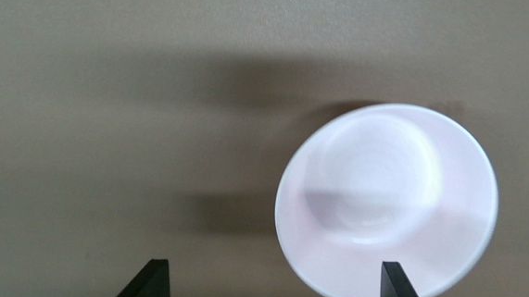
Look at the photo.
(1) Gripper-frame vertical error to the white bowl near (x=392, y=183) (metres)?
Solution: You'd move 0.022 m up.
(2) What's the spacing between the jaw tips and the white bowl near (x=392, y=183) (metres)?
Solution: It's 0.106 m.
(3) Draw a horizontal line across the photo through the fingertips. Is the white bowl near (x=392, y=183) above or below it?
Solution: The white bowl near (x=392, y=183) appears above the fingertips in the photo.
